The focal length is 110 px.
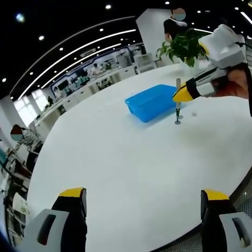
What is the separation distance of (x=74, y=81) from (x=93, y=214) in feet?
18.917

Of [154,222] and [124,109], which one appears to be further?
[124,109]

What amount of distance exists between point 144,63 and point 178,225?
10.030 ft

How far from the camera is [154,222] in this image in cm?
11.7

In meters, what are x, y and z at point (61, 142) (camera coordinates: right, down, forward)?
(-0.325, 0.070, 0.485)

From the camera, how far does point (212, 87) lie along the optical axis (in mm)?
140

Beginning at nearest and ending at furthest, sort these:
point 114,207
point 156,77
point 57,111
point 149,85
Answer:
point 114,207 → point 149,85 → point 156,77 → point 57,111

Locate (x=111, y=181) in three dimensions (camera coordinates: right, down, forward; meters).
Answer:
(-0.035, 0.115, 0.211)

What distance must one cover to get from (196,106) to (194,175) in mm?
237

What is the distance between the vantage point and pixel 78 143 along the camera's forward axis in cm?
39.4

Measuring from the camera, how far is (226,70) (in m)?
0.110

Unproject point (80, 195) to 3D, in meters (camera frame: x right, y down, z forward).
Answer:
(-0.044, 0.060, 0.079)

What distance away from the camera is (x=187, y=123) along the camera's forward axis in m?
0.256

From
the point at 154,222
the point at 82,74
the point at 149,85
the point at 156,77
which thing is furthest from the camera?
the point at 82,74

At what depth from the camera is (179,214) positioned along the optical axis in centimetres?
11.2

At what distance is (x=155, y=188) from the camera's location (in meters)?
0.164

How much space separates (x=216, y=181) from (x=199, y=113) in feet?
0.673

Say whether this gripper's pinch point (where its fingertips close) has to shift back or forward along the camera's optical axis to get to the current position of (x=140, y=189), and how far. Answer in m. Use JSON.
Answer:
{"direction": "forward", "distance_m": 0.066}

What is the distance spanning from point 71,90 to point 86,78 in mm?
903

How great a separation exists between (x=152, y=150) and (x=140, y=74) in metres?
0.942

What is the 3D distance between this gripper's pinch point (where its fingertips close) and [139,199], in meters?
0.076

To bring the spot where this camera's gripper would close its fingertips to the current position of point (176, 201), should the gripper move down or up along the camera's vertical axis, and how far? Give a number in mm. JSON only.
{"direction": "down", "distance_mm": 48}

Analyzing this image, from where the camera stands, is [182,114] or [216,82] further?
[182,114]

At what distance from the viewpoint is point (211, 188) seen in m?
0.116

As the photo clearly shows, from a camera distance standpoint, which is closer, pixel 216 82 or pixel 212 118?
pixel 216 82

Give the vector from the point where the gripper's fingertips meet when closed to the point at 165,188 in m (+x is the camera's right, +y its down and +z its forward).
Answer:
(0.041, 0.035, 0.049)

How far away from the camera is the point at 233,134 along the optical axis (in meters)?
0.163
